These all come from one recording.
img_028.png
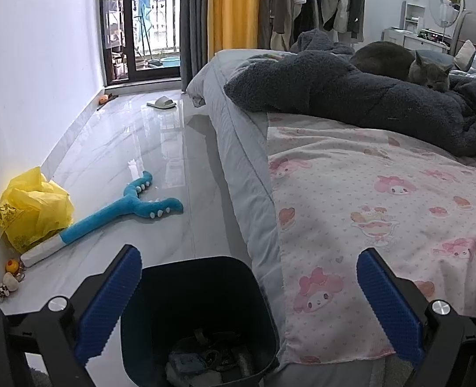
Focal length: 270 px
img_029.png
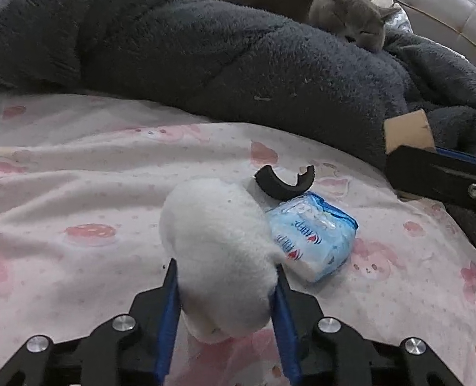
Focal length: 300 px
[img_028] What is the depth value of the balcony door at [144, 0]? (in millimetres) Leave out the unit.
2426

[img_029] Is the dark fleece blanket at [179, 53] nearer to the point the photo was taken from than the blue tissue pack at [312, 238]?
no

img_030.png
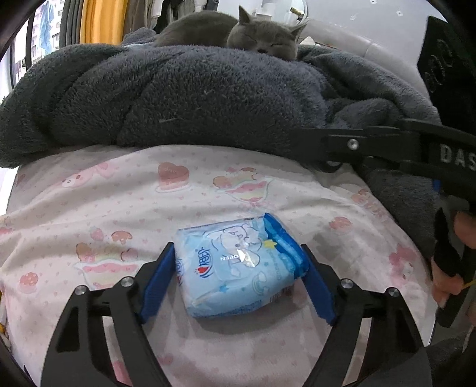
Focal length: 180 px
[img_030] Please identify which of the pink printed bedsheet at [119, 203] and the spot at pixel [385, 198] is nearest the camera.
pink printed bedsheet at [119, 203]

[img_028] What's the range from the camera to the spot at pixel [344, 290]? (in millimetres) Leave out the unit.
253

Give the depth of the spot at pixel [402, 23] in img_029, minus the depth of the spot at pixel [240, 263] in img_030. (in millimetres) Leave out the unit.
1151

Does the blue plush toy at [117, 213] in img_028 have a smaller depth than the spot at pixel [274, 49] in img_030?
no

